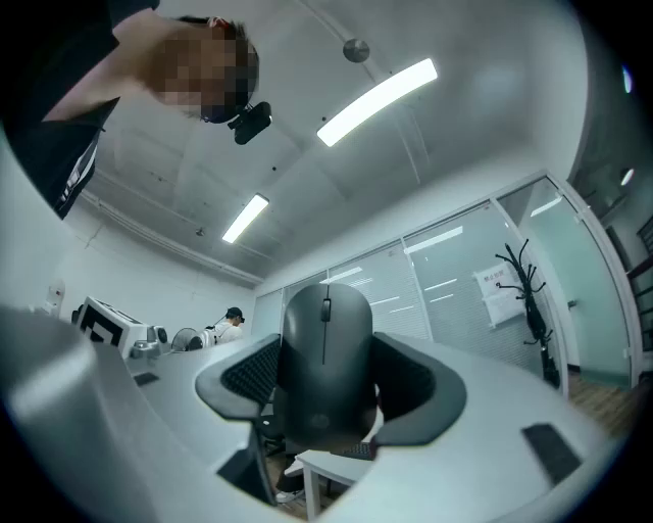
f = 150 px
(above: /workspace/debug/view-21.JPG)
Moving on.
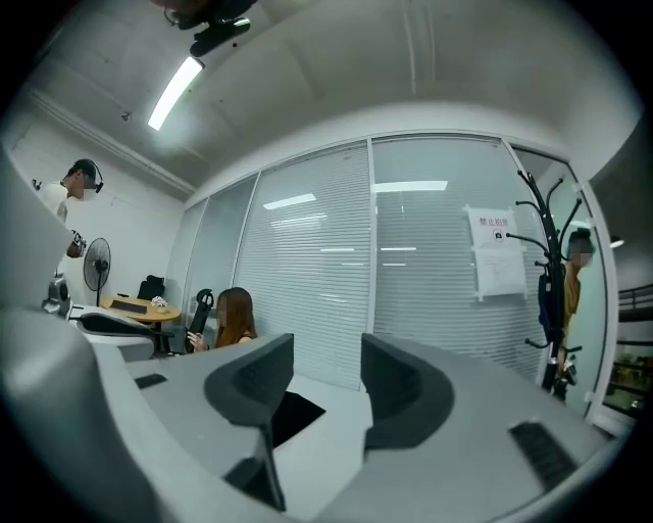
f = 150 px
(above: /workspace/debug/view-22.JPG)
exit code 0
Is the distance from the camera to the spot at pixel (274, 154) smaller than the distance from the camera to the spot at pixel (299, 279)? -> No
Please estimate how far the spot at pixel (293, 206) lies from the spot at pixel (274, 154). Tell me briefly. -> Around 0.75 m.
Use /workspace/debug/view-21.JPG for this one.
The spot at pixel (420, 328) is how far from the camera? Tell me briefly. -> Roughly 1.13 m.
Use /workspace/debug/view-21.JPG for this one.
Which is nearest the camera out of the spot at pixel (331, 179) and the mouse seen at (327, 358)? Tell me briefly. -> the mouse seen at (327, 358)
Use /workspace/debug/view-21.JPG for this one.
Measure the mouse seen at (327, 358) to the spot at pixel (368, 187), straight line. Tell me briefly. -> It comes to 2.44 m.
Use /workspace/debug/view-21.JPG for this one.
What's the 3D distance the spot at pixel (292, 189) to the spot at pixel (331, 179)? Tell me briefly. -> 0.62 m
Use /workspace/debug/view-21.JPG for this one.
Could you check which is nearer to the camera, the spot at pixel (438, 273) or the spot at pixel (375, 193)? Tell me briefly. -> The spot at pixel (438, 273) sits closer.
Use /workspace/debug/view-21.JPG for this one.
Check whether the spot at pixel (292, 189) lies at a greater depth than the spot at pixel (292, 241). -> No
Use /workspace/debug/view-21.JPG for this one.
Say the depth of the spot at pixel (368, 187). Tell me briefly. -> Somewhere near 2.14 m.
